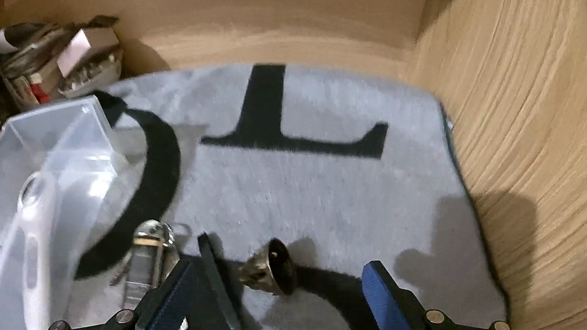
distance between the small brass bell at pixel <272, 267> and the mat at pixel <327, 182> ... 8.9 cm
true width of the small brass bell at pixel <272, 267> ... 3.0 cm
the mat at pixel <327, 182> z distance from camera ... 19.8 cm
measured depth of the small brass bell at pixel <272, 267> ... 14.0 cm
